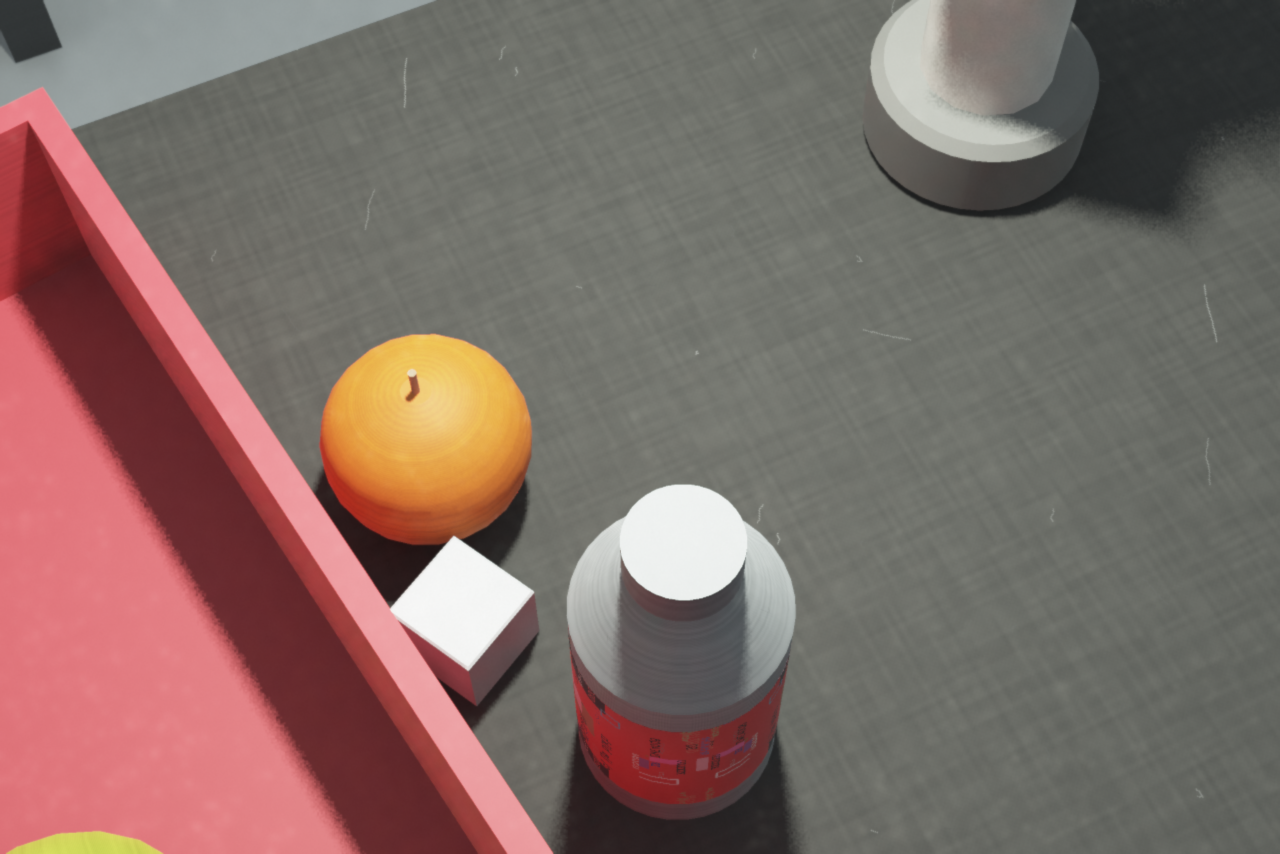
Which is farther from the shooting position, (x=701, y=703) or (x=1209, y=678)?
(x=1209, y=678)

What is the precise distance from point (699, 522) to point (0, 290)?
0.959 ft

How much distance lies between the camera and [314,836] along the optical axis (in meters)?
0.522

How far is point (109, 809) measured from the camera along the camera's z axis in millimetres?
526

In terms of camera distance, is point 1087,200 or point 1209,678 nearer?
point 1209,678

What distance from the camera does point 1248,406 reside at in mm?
592

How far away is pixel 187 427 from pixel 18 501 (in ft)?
0.185

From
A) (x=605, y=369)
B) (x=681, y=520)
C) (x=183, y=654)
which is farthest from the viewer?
(x=605, y=369)

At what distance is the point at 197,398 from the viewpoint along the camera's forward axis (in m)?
0.546

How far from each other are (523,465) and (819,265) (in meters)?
0.137

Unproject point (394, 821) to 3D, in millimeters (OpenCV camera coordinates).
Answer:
(-70, 113, 524)

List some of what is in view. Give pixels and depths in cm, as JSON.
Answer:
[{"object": "block", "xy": [467, 619], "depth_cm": 52.5}]

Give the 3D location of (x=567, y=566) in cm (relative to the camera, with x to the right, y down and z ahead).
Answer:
(-2.2, 4.3, 56.6)

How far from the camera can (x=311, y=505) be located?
493mm

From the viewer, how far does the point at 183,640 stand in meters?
0.551

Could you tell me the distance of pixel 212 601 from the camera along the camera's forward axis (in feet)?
1.829

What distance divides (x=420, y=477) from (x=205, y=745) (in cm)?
10.2

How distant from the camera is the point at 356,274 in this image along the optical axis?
0.619m
